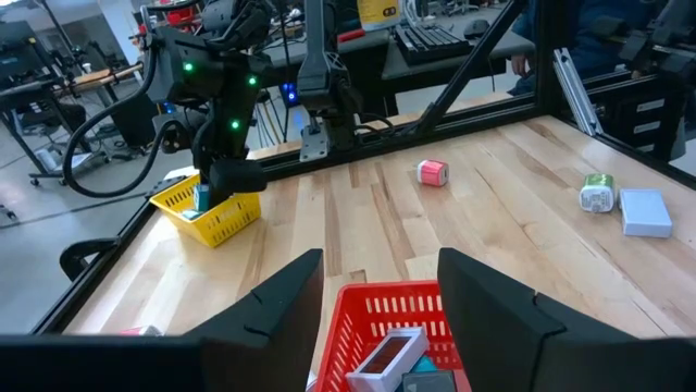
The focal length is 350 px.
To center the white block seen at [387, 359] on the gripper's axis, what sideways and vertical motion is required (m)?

0.015 m right / 0.137 m down

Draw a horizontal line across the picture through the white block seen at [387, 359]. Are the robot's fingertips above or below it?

above

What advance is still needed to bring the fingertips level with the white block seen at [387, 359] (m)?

0.099 m

